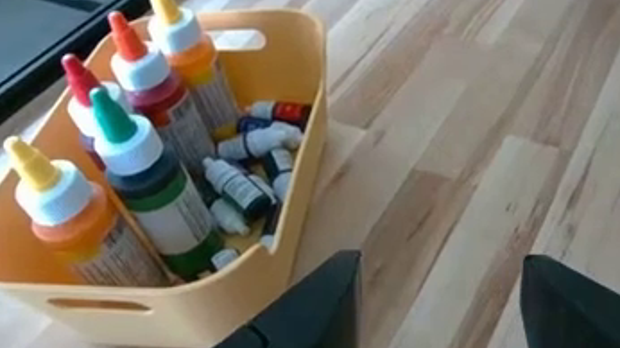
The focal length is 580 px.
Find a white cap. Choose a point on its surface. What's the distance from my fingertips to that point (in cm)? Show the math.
Where the fingertips would meet: at (452, 286), depth: about 11.0 cm
White cap: at (54, 205), depth: about 25.1 cm
Ahead = object depth - fingertip depth = 25.1 - 11.0 = 14.1 cm
Right of the fingertips: about -16.0 cm
Down from the fingertips: about -1.0 cm
Total distance = sqrt(ahead^2 + right^2 + down^2) = sqrt(14.1^2 + (-16.0)^2 + (-1.0)^2) = 21.3 cm
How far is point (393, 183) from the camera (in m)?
0.367
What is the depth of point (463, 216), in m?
0.345
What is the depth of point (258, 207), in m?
0.328
